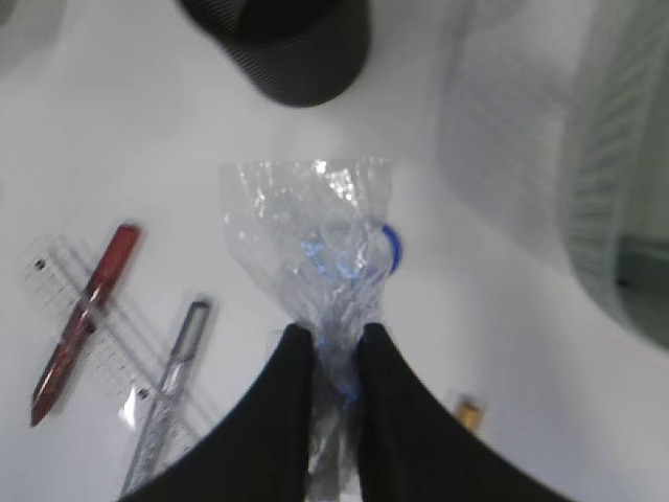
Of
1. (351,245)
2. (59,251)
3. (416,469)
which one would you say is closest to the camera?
(416,469)

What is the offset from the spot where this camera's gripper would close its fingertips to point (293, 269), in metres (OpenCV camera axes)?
(-0.009, -0.016, 0.003)

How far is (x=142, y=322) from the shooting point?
323mm

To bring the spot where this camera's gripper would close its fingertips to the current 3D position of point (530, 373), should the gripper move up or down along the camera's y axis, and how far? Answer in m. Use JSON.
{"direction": "down", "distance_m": 0.056}

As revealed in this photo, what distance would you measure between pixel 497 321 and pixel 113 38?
0.29 metres

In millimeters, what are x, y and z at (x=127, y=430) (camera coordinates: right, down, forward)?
(-131, 125, 323)

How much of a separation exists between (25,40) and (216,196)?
160 mm

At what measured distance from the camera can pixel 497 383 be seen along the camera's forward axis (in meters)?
0.30

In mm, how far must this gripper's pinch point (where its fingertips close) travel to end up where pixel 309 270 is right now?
17

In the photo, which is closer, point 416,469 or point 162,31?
point 416,469

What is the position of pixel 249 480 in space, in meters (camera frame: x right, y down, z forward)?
(-0.011, 0.031, 0.064)

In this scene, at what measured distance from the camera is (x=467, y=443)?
7.2 cm

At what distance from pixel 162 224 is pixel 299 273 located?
0.22 m

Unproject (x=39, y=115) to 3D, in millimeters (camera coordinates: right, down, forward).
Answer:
(-189, -73, 328)

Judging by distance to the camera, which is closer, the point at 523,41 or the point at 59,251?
the point at 523,41

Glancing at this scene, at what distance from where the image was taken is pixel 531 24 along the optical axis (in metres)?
0.29

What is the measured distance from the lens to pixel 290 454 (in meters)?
0.07

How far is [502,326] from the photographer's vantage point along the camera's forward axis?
0.30 m

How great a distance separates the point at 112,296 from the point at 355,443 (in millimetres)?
260

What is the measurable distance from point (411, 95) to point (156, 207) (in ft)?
0.56

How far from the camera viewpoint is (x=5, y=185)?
33.1 centimetres

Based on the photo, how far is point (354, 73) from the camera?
0.30 meters

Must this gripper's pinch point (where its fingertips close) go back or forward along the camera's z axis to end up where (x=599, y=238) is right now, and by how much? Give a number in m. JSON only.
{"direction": "forward", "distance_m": 0.089}

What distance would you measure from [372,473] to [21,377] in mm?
321

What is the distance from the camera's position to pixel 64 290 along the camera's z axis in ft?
1.04

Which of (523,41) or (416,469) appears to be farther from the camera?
(523,41)

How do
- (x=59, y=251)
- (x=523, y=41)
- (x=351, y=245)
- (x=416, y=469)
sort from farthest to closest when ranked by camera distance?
(x=59, y=251) → (x=523, y=41) → (x=351, y=245) → (x=416, y=469)
